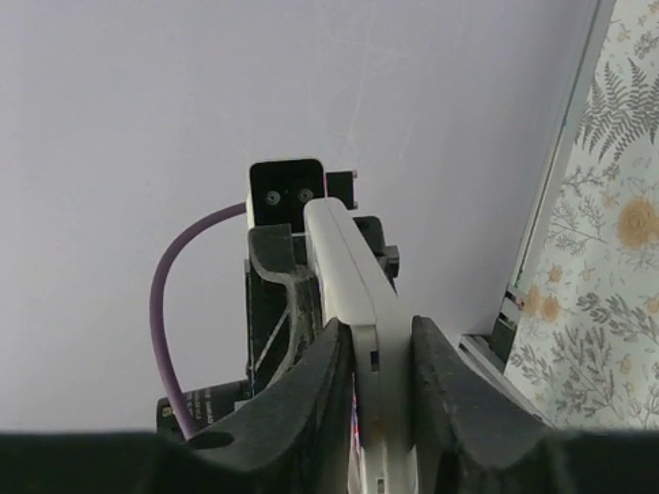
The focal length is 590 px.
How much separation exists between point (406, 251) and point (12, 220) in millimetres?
417

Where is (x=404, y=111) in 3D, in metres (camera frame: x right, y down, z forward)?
(0.084, -0.151, 0.653)

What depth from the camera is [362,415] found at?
0.129 meters

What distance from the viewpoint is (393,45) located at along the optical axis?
2.049 feet

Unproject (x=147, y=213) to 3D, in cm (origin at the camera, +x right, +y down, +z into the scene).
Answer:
(-18.5, -3.4, 62.4)

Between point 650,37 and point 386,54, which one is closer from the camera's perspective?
point 650,37

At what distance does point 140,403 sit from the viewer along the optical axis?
699mm

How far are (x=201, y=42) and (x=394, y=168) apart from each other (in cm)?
24.2

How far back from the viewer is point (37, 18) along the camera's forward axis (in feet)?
1.779

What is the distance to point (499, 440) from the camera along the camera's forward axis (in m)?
0.070

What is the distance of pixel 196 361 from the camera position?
69.2cm

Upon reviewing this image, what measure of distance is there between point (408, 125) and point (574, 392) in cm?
33.6

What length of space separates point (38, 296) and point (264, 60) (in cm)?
33.3

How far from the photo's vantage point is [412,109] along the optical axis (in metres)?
0.654

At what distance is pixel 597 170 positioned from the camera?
56.3cm

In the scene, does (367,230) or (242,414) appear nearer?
(242,414)

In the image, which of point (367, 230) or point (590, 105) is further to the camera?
point (590, 105)
